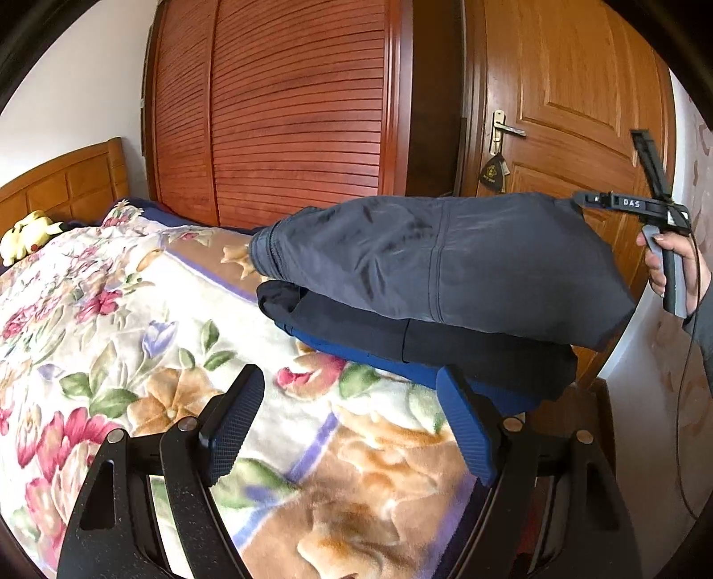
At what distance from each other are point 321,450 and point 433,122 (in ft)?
2.155

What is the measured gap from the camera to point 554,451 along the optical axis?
0.059 m

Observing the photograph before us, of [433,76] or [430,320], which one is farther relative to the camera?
[433,76]

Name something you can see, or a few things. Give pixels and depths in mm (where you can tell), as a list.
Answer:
- door (575, 111)
- wooden headboard (58, 182)
- floral blanket (134, 320): 395 mm
- yellow plush toy (27, 234)
- folded dark grey garment (437, 262): 205 mm

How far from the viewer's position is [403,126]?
42.5cm

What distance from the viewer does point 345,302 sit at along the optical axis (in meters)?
0.259

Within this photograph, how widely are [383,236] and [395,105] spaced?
1.156 feet

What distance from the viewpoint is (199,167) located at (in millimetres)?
820

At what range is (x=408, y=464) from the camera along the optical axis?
21.8 cm

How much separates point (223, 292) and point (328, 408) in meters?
0.284

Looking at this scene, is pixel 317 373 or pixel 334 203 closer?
pixel 317 373

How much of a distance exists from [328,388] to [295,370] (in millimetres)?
52

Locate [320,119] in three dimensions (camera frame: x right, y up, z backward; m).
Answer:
(-0.062, 0.399, -0.510)

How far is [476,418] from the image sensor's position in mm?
76

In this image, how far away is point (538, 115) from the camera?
1.904 feet

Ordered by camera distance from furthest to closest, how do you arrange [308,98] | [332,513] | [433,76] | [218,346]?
[308,98]
[433,76]
[218,346]
[332,513]

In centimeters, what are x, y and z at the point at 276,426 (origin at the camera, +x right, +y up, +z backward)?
(-7.7, -13.5, -26.6)

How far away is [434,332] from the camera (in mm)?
232
